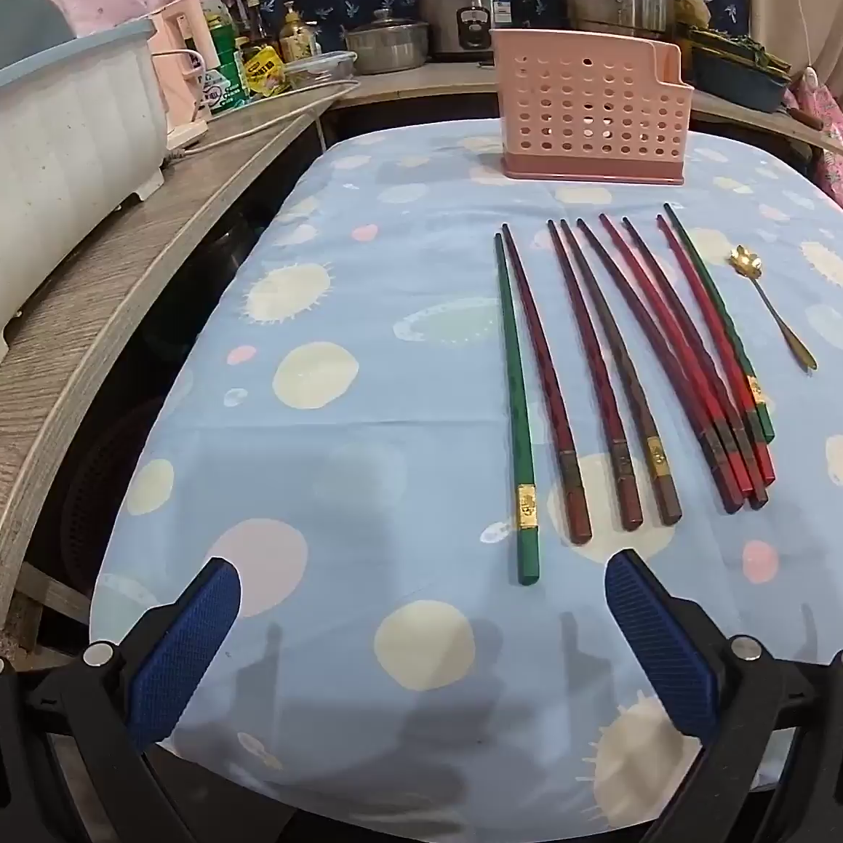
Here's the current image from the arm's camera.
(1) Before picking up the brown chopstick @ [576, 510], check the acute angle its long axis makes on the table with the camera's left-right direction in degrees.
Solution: 85
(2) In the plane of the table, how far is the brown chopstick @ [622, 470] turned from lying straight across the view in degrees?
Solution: 87
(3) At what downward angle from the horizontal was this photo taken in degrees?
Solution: 52
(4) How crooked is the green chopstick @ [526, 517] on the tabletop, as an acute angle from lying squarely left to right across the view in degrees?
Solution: 87
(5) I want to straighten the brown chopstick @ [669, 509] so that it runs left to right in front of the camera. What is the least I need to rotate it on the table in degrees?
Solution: 80
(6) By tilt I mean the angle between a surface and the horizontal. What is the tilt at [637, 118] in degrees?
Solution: 90
